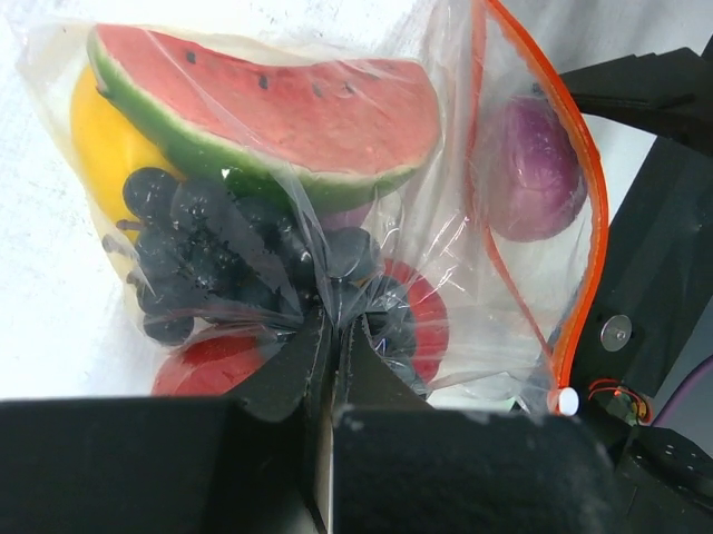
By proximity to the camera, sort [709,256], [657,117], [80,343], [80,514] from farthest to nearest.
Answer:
1. [709,256]
2. [80,343]
3. [657,117]
4. [80,514]

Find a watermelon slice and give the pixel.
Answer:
(279, 111)

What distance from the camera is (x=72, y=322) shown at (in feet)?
0.75

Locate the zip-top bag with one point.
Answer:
(446,267)

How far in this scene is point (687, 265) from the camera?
35.0 centimetres

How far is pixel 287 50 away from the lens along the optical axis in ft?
0.75

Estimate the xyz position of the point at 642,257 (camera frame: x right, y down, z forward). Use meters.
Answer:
(0.222, -0.011, 0.334)

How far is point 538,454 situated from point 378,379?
57mm

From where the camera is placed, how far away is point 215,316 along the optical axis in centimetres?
13.9

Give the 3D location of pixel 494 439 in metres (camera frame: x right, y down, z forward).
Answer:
(0.010, 0.012, 0.031)

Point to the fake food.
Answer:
(106,128)

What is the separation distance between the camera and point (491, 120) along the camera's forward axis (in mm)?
239

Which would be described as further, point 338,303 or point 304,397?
point 338,303

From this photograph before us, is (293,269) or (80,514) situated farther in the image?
(293,269)

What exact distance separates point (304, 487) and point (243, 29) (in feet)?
0.74

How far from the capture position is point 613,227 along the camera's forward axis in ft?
1.05

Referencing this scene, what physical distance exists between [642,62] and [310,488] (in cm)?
25.3

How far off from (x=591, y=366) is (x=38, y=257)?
37.6cm

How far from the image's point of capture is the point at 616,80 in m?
0.21

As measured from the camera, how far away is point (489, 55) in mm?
243
